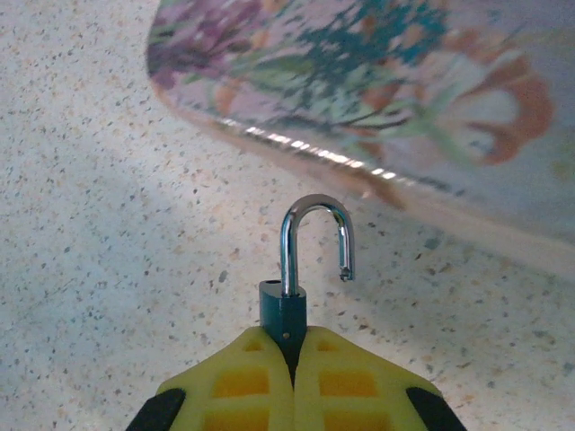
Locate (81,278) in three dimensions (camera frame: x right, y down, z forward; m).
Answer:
(-0.107, 0.031, 0.180)

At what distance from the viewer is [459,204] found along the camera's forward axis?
4.70 inches

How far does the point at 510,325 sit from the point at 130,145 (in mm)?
182

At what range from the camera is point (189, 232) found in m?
0.160

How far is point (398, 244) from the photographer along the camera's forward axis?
0.424ft

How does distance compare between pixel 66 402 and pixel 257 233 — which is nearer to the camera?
pixel 257 233

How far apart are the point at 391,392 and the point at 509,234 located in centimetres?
8.0

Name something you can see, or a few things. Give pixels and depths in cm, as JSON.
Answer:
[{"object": "speckled table", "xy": [89, 224], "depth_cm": 18.2}, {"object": "pink tin", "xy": [376, 80], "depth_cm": 13.5}]

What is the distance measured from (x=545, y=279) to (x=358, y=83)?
0.313ft

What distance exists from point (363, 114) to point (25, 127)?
0.201 m

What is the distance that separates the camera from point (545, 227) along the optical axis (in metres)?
0.110

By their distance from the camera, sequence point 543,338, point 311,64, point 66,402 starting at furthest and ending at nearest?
point 66,402, point 311,64, point 543,338

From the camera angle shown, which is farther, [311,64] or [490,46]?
[311,64]

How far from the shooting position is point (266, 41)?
0.157m

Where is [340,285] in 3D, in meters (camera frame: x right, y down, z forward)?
(0.020, 0.025, 0.135)

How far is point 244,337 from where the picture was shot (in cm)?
8.5

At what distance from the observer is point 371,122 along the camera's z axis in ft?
0.439

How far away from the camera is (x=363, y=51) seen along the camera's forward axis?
0.455 ft
